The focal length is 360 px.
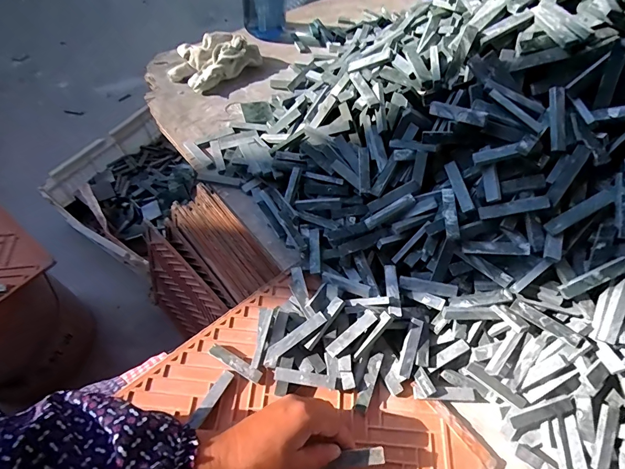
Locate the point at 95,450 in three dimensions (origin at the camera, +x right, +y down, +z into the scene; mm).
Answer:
(-166, 165, 278)

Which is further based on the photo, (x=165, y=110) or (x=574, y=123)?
(x=165, y=110)

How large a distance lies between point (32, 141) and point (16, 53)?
0.271 metres

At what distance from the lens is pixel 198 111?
0.539 meters

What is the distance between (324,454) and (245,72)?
538 millimetres

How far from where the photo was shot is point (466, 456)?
0.362 metres

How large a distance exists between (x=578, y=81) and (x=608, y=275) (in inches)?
7.35

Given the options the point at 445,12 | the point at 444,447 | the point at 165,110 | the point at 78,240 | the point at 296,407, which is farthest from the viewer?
the point at 78,240

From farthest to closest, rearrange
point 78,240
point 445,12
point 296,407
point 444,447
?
point 78,240, point 445,12, point 444,447, point 296,407

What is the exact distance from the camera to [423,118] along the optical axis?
40.1 cm

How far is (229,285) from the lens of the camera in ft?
2.135

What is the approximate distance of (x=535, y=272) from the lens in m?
0.354

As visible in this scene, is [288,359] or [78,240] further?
[78,240]

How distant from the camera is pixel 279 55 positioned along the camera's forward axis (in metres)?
0.644

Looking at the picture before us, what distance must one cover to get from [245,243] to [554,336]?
0.474m

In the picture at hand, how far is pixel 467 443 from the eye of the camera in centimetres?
36.9

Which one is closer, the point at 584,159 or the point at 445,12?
the point at 584,159

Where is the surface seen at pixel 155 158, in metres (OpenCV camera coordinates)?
(-0.384, -0.186, 0.891)

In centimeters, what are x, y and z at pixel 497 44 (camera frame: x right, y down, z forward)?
(18.8, -19.2, 36.8)

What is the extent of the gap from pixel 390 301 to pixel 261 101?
1.223 ft

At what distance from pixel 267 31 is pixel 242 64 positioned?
11.3cm

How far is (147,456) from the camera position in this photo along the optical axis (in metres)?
0.275

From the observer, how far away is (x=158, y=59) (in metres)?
0.540
